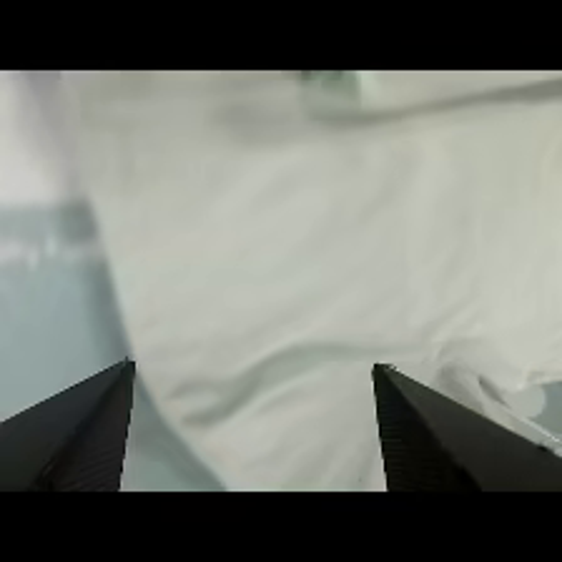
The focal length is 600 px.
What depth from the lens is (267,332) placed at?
0.903 ft

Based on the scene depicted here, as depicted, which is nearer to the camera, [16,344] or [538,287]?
[16,344]

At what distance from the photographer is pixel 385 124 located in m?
0.244

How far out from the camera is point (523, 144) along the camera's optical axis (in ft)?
0.970

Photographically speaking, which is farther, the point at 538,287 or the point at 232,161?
the point at 538,287

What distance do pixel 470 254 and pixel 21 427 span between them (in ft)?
0.927

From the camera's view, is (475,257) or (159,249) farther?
(475,257)

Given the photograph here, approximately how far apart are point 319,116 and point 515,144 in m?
0.122

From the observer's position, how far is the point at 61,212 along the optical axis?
0.644ft

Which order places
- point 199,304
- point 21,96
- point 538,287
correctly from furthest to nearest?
point 538,287 > point 199,304 > point 21,96

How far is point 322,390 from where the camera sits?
0.320 m

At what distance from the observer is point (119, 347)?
0.237 meters

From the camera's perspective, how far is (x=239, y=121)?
21.0 centimetres

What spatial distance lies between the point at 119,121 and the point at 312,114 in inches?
2.89

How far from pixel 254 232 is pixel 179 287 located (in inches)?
1.46

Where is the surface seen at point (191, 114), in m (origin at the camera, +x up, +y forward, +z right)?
(0.059, 0.200, -0.023)

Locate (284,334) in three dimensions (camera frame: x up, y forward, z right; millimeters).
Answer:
(-21, 283, 11)

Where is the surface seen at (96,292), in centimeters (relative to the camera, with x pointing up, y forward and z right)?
(0.0, 21.9, -6.0)

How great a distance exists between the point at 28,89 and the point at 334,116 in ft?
0.364

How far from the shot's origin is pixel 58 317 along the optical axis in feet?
0.711

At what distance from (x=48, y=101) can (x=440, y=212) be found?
189 mm

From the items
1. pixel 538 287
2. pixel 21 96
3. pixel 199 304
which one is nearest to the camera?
pixel 21 96

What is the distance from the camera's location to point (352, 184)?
0.830 feet
